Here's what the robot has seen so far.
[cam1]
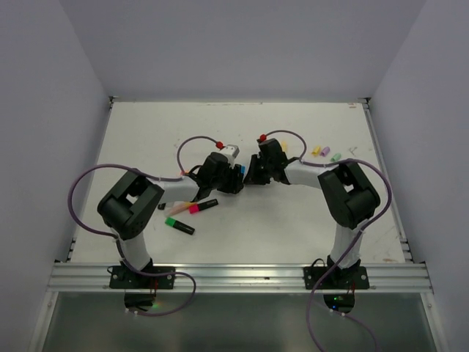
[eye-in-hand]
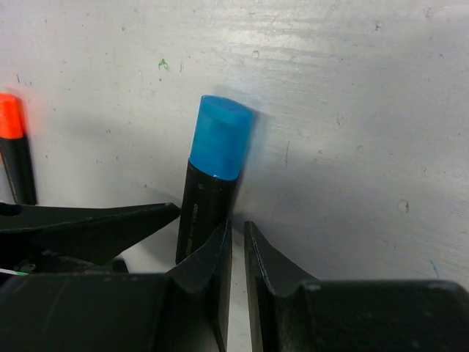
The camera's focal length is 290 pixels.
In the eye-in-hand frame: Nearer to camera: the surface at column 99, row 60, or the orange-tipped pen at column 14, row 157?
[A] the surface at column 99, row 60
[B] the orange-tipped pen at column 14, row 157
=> A
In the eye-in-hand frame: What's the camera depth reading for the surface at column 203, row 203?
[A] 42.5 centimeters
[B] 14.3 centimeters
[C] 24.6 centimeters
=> B
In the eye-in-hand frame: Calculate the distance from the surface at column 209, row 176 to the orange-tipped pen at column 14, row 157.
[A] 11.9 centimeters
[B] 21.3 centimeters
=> B
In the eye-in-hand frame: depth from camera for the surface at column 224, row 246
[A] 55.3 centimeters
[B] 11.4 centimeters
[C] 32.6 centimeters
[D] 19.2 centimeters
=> B
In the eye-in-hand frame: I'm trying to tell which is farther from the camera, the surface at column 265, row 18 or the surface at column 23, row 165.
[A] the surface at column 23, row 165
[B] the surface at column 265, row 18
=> A
